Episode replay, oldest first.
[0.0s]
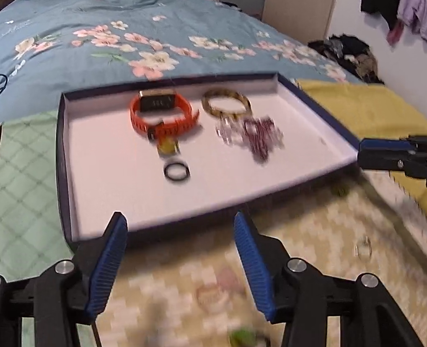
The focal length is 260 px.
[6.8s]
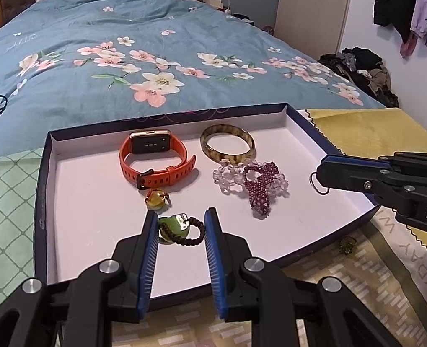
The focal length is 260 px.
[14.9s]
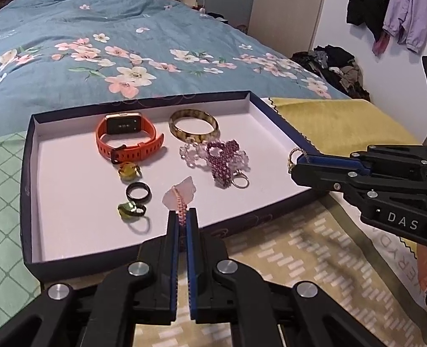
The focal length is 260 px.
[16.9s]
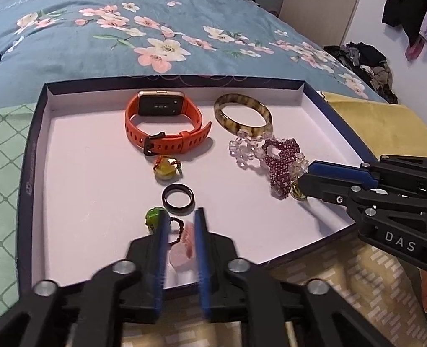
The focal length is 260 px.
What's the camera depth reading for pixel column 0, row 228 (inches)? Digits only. 4.9
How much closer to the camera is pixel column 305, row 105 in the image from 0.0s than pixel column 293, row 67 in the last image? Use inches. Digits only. 12.5
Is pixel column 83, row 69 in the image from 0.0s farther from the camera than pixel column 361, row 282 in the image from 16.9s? Yep
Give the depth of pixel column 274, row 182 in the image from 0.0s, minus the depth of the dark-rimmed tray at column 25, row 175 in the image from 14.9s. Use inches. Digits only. 2.4
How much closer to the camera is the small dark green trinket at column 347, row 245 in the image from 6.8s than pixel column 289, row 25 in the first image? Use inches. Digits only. 73.3
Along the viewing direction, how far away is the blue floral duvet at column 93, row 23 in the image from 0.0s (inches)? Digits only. 26.8
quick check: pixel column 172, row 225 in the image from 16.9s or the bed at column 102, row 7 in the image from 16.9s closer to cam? pixel column 172, row 225 in the image from 16.9s
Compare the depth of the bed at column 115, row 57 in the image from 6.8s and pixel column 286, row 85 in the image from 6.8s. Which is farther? pixel column 286, row 85 in the image from 6.8s
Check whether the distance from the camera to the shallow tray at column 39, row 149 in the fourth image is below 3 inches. Nope
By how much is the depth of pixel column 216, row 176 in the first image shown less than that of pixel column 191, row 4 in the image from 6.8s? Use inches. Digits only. 52.8
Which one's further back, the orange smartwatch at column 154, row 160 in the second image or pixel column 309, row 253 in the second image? orange smartwatch at column 154, row 160 in the second image
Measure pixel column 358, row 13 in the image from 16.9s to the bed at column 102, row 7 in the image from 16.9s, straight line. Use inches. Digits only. 73.0
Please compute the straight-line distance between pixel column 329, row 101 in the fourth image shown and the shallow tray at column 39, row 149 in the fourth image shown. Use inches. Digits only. 14.2
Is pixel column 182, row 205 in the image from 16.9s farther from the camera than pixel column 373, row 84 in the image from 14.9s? Nope
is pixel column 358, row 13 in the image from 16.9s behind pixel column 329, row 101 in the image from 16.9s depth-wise Yep
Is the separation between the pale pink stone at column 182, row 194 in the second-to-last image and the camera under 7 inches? Yep
